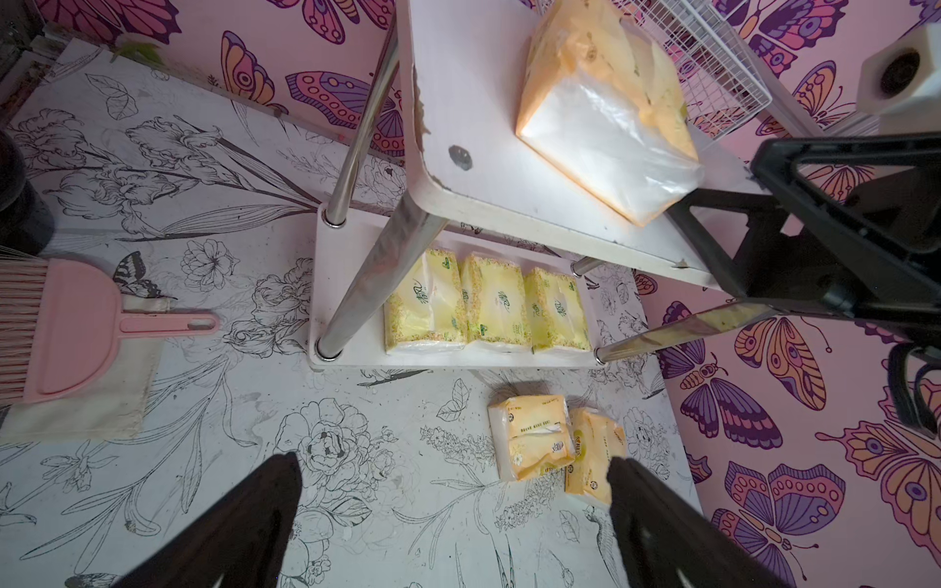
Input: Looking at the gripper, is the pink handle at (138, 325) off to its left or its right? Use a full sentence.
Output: Compared with the jaws, the pink handle is off to the left.
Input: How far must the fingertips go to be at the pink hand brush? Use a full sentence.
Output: The separation between the fingertips and the pink hand brush measures 411 mm.
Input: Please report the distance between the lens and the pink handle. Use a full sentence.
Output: The depth of the pink handle is 330 mm.
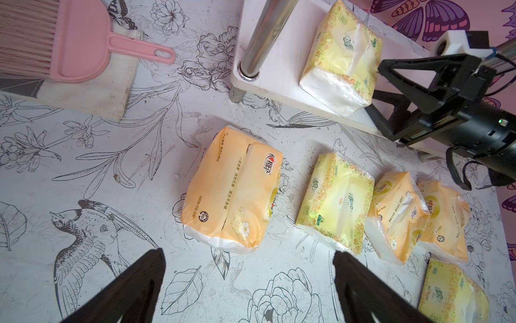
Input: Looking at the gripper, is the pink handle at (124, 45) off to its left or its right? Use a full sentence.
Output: Compared with the jaws, the pink handle is off to the left.
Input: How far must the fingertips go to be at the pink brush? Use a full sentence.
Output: The separation between the fingertips and the pink brush measures 316 mm.
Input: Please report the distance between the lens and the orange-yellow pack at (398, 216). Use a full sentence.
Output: The depth of the orange-yellow pack at (398, 216) is 311 mm.
